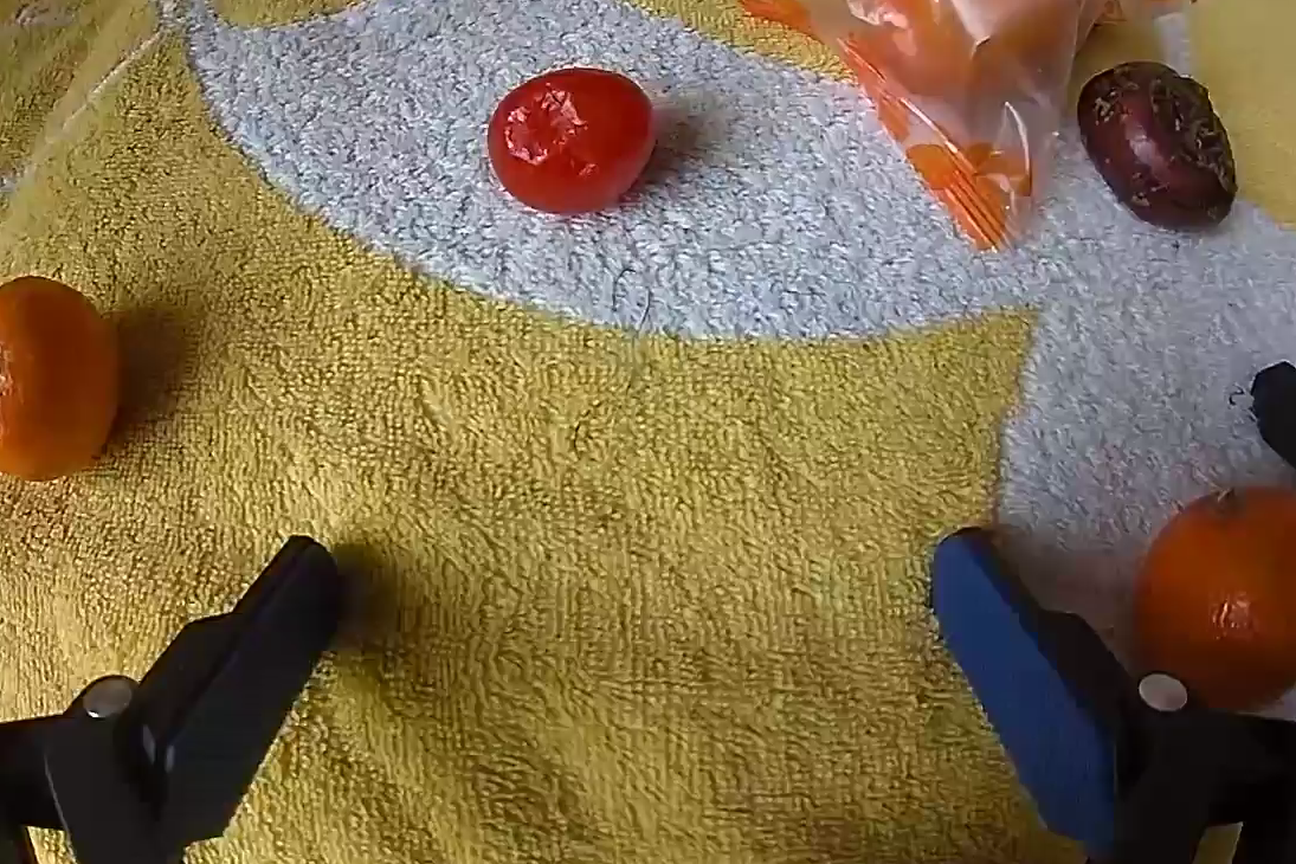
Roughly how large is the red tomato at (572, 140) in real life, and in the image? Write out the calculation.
True size ≈ 2.9 cm
Edge pixels: (488, 140), (653, 140)
Size in the image = 653 - 488 = 165 px
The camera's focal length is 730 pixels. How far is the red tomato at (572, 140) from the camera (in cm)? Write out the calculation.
Distance = focal length * true size / size in the image = 730 * 2.9 / 165 = 12.8 cm
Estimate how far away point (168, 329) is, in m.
0.127
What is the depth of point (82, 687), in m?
0.093
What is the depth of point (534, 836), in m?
0.088
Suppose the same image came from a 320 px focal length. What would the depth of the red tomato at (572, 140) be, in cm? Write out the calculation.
Distance = focal length * true size / size in the image = 320 * 2.9 / 165 = 5.6 cm
